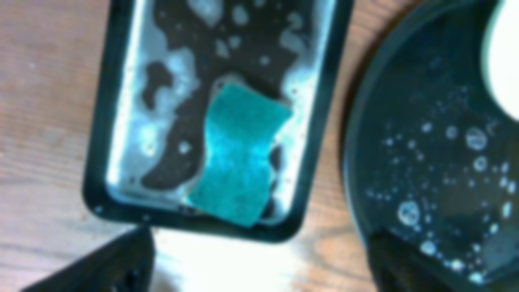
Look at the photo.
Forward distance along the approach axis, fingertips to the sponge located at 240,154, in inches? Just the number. 5.3
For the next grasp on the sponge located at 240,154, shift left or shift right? left
